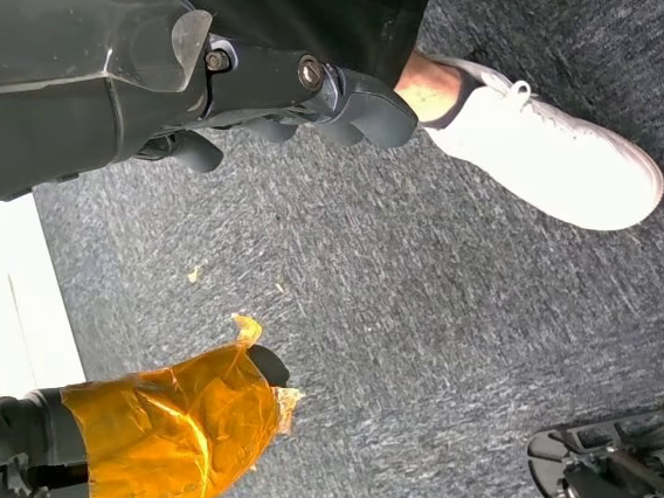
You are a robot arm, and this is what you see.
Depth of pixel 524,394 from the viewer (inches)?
22 inches.
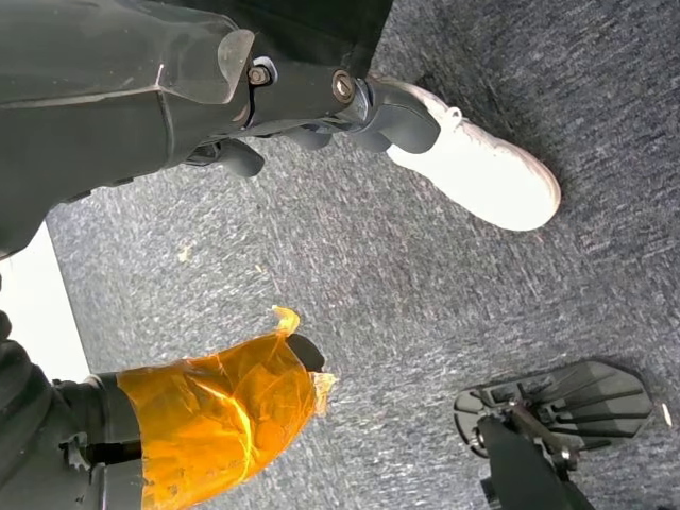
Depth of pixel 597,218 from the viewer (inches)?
20 inches.
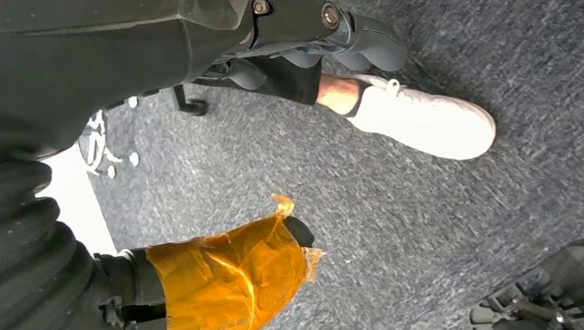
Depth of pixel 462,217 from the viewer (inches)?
22 inches.
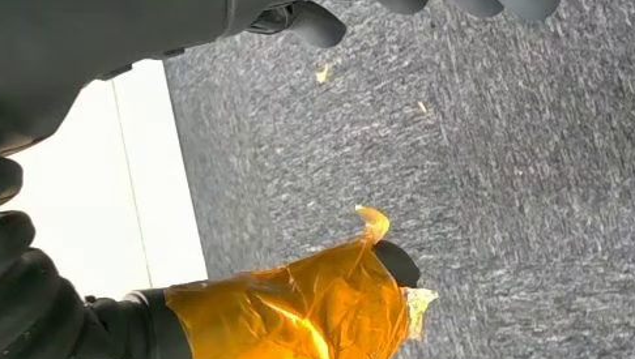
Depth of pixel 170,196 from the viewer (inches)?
54 inches.
